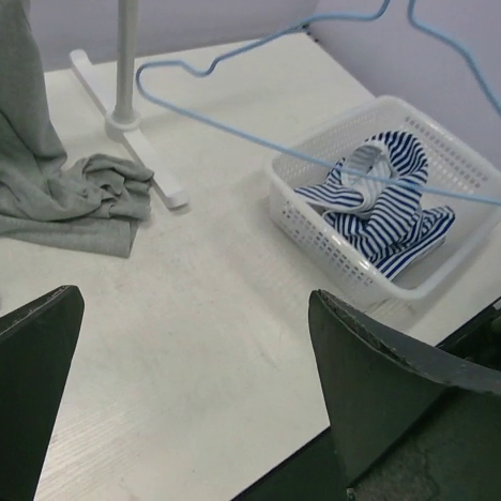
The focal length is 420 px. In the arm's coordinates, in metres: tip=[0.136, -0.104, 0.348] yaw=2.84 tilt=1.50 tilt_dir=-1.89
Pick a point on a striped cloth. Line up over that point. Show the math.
Striped cloth: pixel (382, 219)
Where the gripper would land: (133, 454)
Error right in the picture ~ 0.275 m
Error up in the picture ~ 0.266 m
Picture right, in the arm's axes = (cos(yaw), sin(yaw)) = (cos(2.84), sin(2.84)) = (-0.955, 0.297)
Picture up, in the arm's axes = (-sin(yaw), cos(yaw)) = (-0.297, -0.955)
Move = error right * picture right + error up * picture up = 0.275 * (-0.955, 0.297) + 0.266 * (-0.297, -0.955) = (-0.342, -0.172) m
New position = tip + move = (0.136, -0.104) + (-0.342, -0.172) = (-0.206, -0.276) m
Length of the move = sqrt((-0.342)**2 + (-0.172)**2) = 0.383 m
Lined up to begin with (within 0.02 m)? 0.383 >= 0.02, so no
